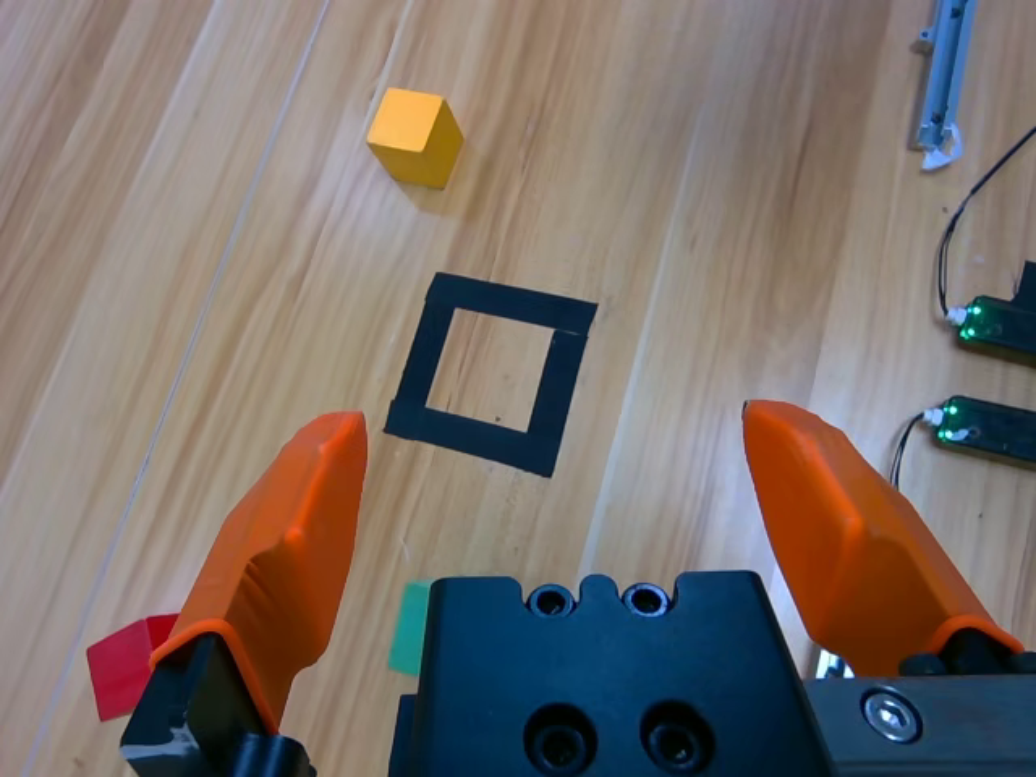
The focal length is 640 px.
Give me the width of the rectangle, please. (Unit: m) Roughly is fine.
0.10

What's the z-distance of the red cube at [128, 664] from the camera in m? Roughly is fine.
0.33

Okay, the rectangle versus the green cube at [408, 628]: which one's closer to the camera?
green cube

